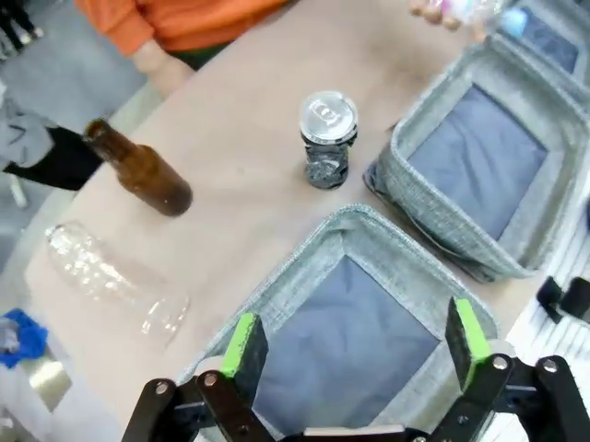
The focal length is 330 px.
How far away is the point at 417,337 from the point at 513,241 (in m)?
0.179

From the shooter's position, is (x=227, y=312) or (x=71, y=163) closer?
(x=227, y=312)

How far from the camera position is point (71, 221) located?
44.2cm

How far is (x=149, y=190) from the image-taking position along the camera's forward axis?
1.104 ft

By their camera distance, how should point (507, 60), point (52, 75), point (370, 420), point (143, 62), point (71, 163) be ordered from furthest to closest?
point (52, 75)
point (71, 163)
point (143, 62)
point (507, 60)
point (370, 420)

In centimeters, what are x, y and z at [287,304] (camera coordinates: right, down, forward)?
(-0.9, 8.9, 37.4)

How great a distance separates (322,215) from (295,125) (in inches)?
5.35

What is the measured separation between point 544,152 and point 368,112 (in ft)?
0.932

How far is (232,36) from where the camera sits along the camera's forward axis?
0.521 m

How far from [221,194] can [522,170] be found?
0.425 metres

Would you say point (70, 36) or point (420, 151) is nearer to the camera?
point (420, 151)

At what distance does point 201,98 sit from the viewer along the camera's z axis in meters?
0.477

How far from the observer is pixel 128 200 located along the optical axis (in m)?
0.441

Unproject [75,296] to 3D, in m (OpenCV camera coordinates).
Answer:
(-0.322, 0.104, 0.409)

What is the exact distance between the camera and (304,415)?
0.343m

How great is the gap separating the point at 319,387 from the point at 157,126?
43.2cm

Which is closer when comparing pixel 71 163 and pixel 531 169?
pixel 531 169

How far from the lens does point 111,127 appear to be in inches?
10.39

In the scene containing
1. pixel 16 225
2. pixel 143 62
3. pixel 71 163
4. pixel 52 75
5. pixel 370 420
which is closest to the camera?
pixel 370 420

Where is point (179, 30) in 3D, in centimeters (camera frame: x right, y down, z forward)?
(-19.3, -32.6, 46.8)

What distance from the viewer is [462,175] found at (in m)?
0.404

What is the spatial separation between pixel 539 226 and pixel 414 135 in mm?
208

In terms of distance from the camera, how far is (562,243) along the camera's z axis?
500 mm
